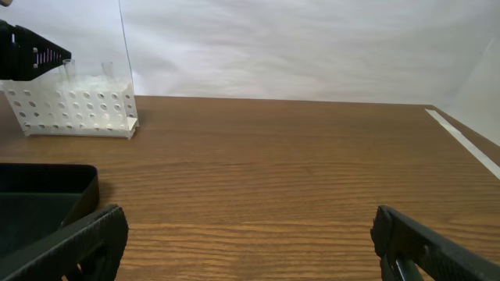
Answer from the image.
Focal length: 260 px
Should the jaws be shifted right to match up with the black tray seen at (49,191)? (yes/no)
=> no
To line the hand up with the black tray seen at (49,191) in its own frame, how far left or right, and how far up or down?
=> The gripper should go 26.2 cm left and 13.8 cm down.
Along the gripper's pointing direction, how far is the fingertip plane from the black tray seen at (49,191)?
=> Something like 18.2 cm.
